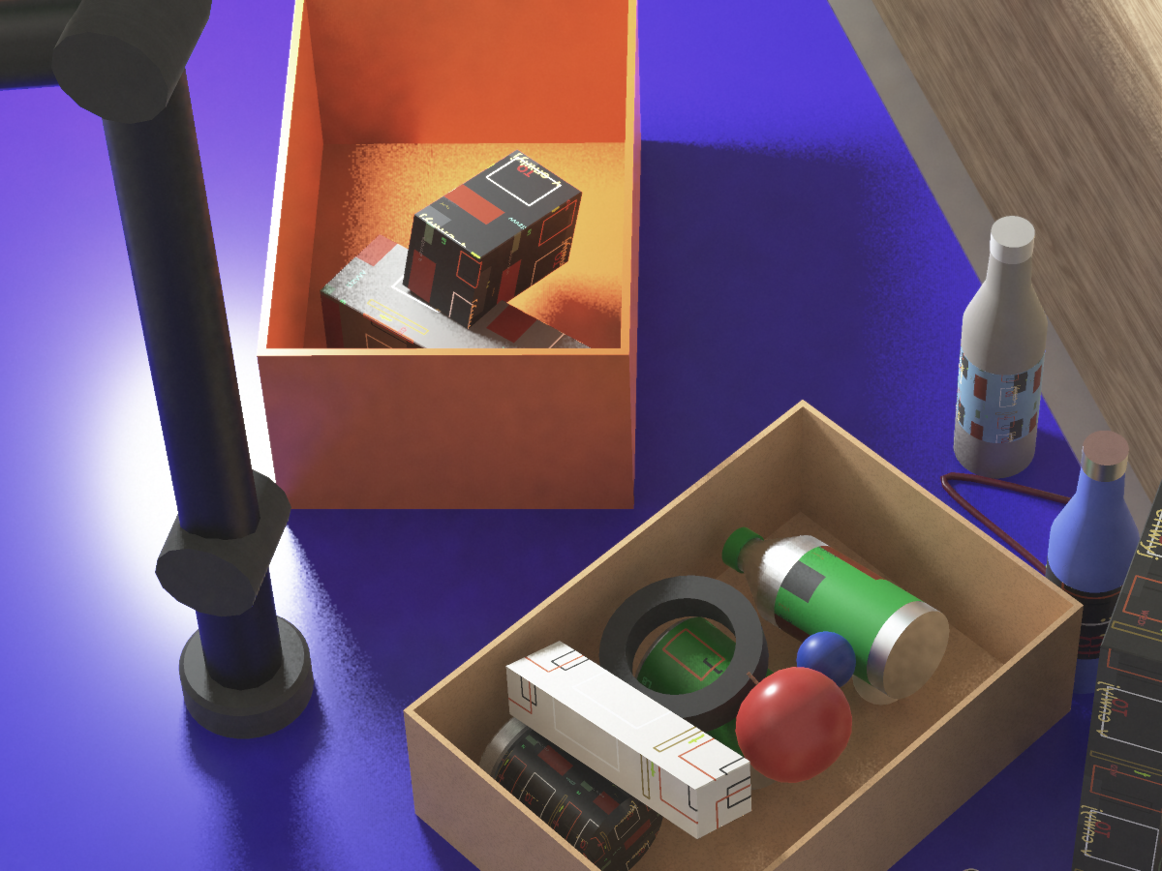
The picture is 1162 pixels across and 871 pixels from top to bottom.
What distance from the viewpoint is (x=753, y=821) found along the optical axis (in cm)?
246.0

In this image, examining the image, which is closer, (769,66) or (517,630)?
(517,630)

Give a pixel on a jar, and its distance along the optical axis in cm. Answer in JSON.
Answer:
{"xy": [571, 797], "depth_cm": 238.8}

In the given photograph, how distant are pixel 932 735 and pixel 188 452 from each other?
51.6 cm

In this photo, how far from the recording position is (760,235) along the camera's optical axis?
9.245 ft

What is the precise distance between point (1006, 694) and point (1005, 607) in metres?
0.096

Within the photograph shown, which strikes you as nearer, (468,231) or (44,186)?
(468,231)

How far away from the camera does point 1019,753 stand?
2490mm

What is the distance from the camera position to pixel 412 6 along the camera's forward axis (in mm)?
2777

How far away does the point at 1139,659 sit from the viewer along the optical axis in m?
2.153

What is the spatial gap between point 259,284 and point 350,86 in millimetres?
176

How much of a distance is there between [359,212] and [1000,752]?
2.339ft

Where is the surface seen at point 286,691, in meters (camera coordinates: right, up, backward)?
(-0.204, -0.177, -2.504)

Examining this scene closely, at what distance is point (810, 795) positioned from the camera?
8.111 feet

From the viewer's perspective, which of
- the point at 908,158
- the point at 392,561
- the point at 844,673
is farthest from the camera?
the point at 908,158

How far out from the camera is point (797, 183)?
2.853m

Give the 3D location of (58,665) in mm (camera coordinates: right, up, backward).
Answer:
(-371, -163, -2568)

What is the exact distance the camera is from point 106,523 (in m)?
2.651
